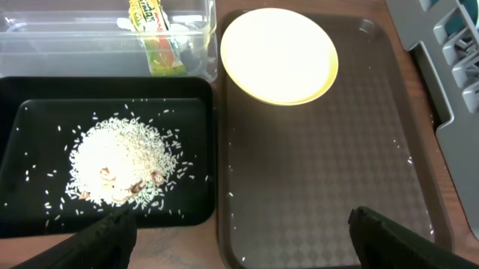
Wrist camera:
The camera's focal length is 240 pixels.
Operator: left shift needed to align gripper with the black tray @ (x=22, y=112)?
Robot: Yes
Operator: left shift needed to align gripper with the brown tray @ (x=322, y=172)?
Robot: No
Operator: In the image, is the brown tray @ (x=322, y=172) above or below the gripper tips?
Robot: Above
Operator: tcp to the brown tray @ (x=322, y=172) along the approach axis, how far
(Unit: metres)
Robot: Approximately 0.208 m
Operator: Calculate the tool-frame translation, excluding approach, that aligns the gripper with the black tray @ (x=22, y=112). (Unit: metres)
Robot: Left: 0.291 m, down: 0.041 m
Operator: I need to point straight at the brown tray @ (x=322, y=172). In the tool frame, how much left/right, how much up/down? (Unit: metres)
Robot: Right: 0.112 m, down: 0.122 m
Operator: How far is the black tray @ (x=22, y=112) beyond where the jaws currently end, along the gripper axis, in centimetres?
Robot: Approximately 22.9 cm
